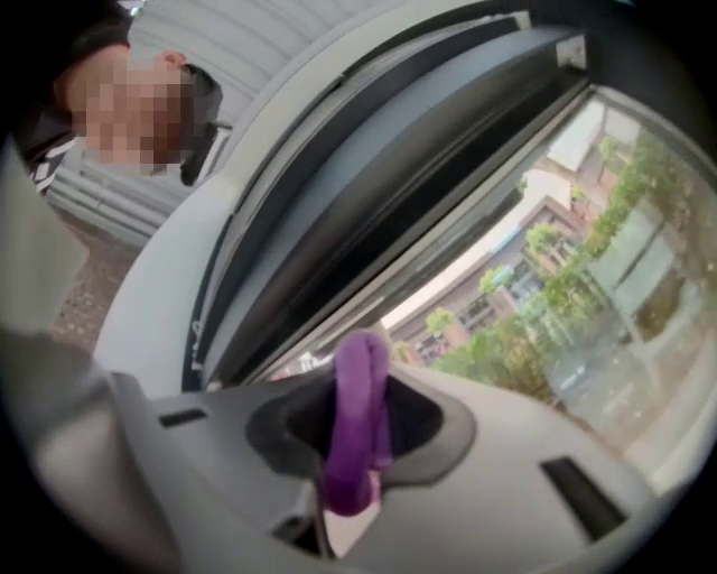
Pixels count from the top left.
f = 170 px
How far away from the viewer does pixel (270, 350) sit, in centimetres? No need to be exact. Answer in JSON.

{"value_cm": 18}

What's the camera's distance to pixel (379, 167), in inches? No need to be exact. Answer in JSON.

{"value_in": 3}

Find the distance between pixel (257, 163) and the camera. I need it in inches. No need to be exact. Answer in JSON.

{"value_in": 27}

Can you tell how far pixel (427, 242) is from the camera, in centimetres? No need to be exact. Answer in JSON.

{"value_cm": 12}

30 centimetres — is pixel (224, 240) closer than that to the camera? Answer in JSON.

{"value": false}

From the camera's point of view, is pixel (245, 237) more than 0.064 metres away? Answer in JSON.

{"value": true}

